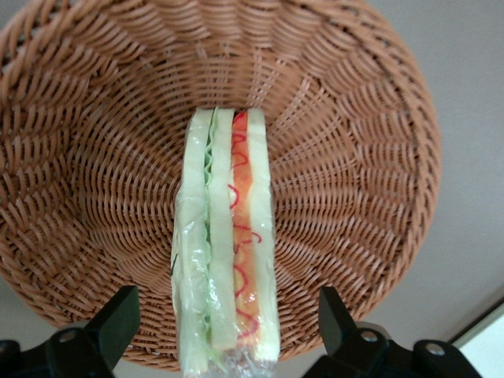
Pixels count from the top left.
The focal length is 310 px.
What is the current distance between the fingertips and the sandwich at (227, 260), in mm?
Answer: I'd put it at 20 millimetres.
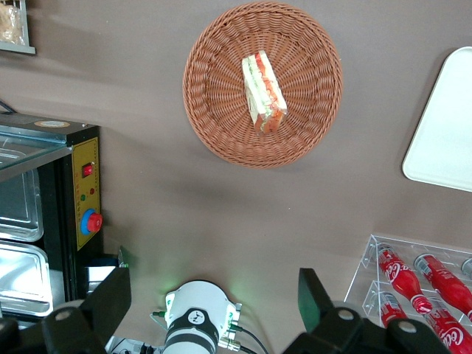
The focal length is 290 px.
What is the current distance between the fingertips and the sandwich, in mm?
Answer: I'd put it at 379 millimetres.
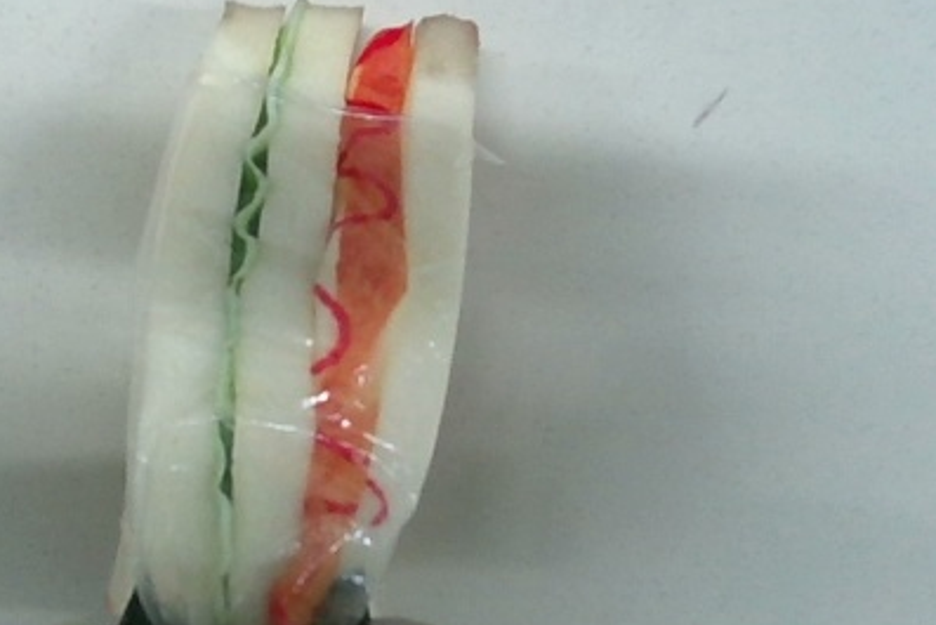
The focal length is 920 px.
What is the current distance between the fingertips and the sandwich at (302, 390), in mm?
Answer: I'd put it at 55 millimetres.
